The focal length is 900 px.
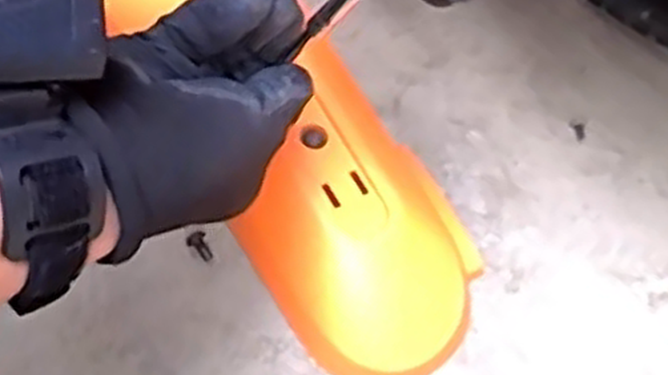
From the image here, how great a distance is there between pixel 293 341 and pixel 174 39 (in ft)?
0.59

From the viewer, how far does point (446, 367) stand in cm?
46.4

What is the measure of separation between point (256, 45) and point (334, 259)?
0.13 meters

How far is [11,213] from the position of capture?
0.26 m

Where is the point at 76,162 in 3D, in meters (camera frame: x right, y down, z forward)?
(-0.080, -0.008, 0.277)

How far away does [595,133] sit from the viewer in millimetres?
527

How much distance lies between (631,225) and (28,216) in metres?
0.34

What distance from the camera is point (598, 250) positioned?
49.6 cm

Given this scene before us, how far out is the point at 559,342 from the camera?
0.47 m

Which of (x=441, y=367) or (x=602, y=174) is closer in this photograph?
(x=441, y=367)

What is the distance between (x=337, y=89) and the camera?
0.48m

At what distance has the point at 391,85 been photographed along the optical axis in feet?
1.75

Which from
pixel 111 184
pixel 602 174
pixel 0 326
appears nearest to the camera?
pixel 111 184

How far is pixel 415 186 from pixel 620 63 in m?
0.17

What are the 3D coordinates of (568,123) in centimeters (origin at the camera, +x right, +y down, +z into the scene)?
(13.3, -3.7, 52.9)

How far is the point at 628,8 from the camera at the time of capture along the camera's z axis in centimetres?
53.6

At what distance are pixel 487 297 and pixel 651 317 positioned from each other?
0.271 feet

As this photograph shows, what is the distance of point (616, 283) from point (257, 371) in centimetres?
19.2

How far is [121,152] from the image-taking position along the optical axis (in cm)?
29.5

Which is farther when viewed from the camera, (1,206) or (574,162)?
(574,162)

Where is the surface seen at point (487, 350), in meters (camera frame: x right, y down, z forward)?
(0.077, 0.082, 0.471)

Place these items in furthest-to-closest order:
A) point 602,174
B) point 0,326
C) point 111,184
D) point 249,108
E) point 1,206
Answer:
point 602,174
point 0,326
point 249,108
point 111,184
point 1,206

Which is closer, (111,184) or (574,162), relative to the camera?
(111,184)
